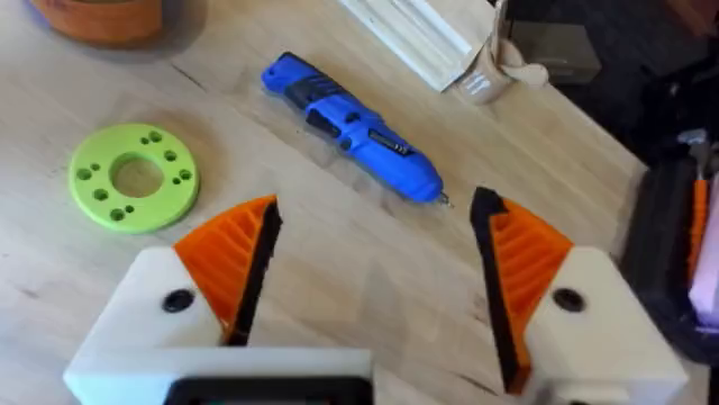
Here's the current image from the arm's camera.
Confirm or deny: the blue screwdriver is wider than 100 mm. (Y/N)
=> N
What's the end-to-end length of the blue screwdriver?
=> 239 mm
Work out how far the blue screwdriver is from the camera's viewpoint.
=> 396 mm
